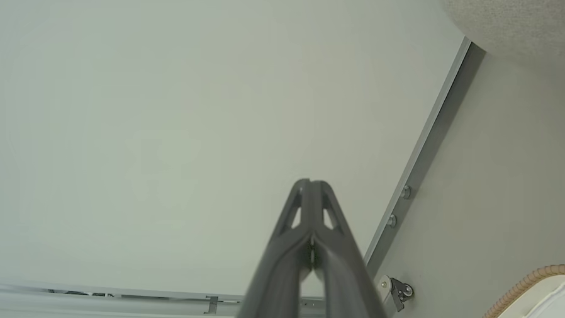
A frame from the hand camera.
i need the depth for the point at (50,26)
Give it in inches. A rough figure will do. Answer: 21in
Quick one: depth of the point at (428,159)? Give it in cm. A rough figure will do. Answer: 76cm
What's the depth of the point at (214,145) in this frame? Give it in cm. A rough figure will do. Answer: 66cm
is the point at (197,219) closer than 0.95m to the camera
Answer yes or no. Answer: Yes
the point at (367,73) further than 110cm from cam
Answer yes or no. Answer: No
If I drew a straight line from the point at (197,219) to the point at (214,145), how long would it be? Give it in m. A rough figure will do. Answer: 0.20m
